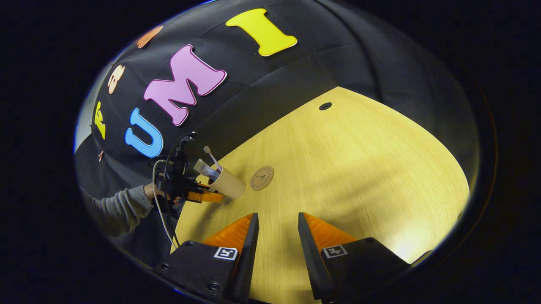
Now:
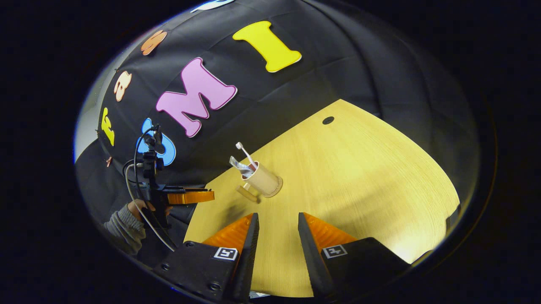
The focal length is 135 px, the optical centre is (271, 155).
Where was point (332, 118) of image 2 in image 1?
[330, 104]
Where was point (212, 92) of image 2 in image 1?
[200, 78]
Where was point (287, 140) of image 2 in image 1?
[280, 127]
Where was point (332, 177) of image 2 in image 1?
[332, 166]
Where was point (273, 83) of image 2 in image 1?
[266, 67]
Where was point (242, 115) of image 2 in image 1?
[232, 101]
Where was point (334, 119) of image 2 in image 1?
[332, 105]
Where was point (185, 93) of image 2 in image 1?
[172, 80]
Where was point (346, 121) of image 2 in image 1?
[346, 106]
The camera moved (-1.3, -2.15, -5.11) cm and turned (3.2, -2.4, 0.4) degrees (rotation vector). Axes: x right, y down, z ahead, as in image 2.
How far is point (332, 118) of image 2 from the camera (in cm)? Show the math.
Match in image 1: (330, 104)
Lens distortion: too large to triangulate
Estimated depth ≈ 48.6 cm
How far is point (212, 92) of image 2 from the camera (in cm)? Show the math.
Match in image 1: (200, 78)
Lens distortion: too large to triangulate
Estimated depth ≈ 49.7 cm
